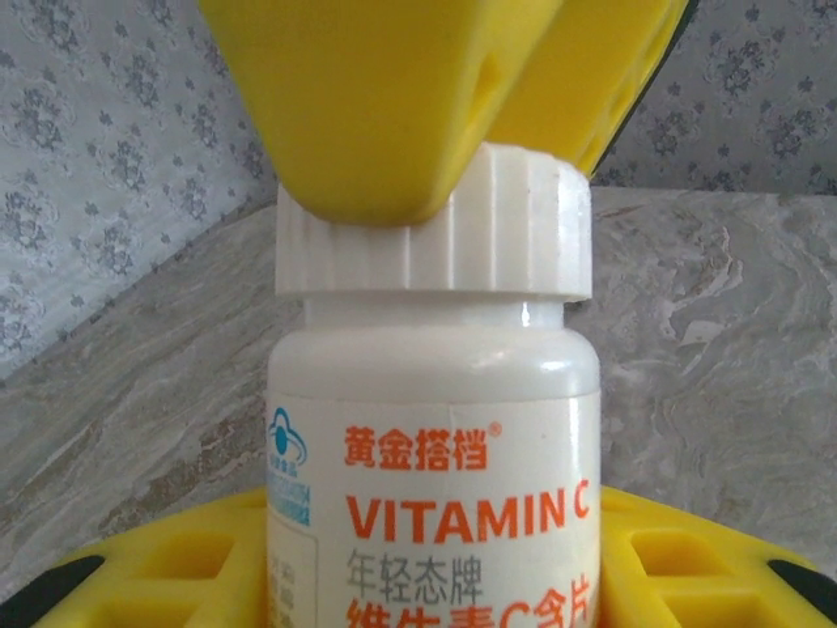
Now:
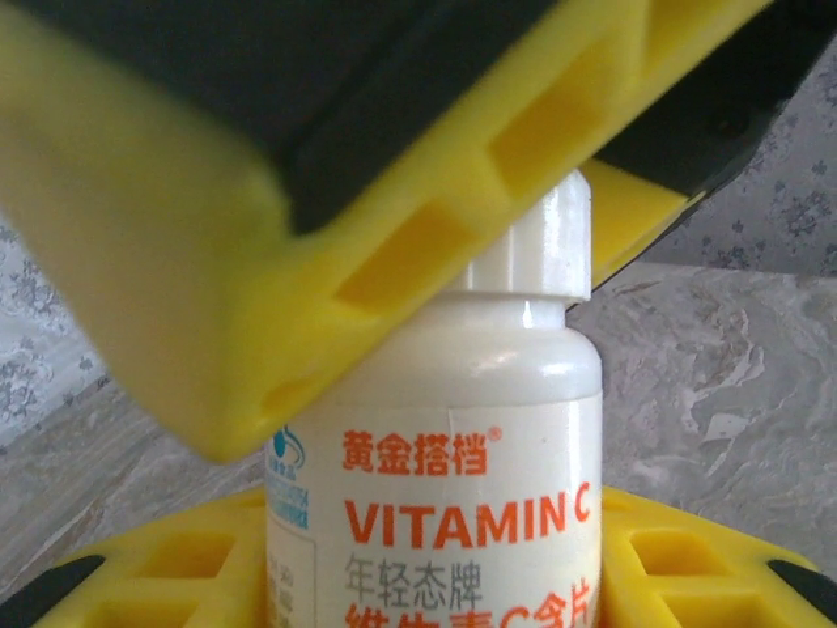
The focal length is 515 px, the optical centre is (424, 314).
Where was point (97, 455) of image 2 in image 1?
[93, 383]
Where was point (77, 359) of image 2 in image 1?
[68, 296]
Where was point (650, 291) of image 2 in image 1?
[634, 214]
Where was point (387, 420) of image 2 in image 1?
moved
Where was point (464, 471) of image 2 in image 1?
moved
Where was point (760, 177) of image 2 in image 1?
[746, 97]
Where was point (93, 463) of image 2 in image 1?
[90, 389]
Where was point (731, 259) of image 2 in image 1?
[717, 184]
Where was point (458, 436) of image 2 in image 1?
moved
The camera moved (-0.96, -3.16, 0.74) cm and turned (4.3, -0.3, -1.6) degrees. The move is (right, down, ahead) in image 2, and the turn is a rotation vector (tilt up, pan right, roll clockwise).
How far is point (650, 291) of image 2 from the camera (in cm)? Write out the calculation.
In image 1: (634, 214)
Lens distortion: small
Without the rotation = (634, 214) rotated by (-4.3, 0.3, 1.6) degrees = (637, 259)
Parallax in y = 259 − 291 = -32 px
Pixels from centre = 259 − 314 = -55 px
Depth = (focal length × move down − pixels from centre × move ahead) / parallax = (515 × (-3.16) − (-55) × 0.74) / (-32) = (-1627.4 − (-40.7)) / (-32) = -1586.7 / (-32) = 49.6 cm
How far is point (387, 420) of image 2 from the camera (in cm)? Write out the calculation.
In image 1: it moved, so can't triangulate
Depth by eye ≈ 5.1 cm
